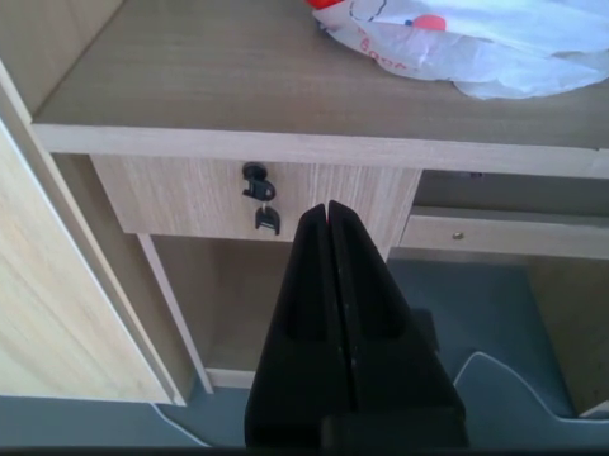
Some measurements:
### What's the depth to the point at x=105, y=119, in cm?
33.7 centimetres.

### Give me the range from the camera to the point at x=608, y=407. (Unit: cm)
88.0 centimetres.

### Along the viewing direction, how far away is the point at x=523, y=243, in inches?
17.9 inches.

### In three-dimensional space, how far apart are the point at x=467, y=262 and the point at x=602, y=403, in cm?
44.5 centimetres.

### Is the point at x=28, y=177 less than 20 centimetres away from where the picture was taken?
No.

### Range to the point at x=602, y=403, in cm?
89.2 centimetres.

